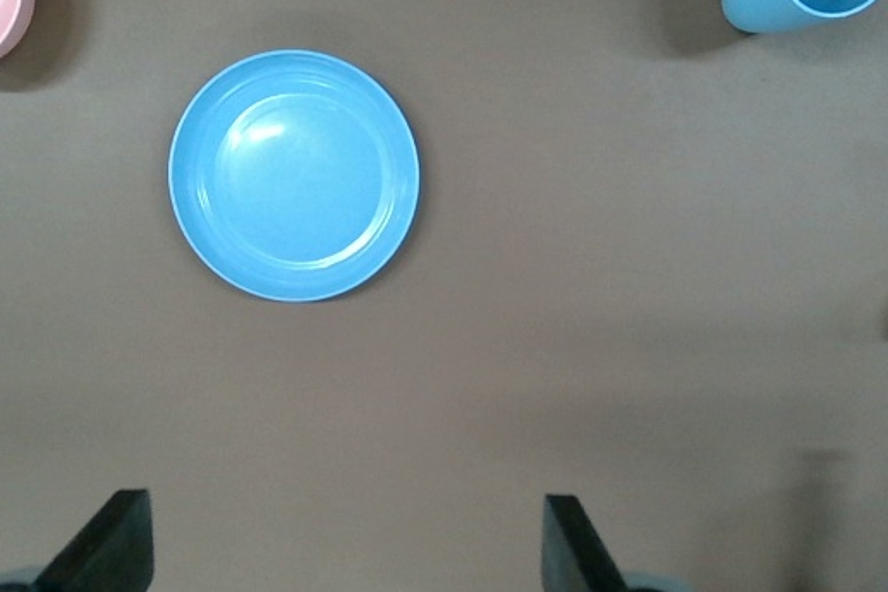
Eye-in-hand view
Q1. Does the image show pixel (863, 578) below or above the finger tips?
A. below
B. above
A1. A.

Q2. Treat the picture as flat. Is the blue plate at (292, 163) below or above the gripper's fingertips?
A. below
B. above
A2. B.

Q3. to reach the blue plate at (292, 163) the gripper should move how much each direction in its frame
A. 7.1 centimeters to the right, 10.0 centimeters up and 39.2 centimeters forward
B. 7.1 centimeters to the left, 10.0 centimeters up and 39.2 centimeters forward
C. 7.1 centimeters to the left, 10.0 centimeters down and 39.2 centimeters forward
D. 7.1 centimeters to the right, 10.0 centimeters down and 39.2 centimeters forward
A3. B.

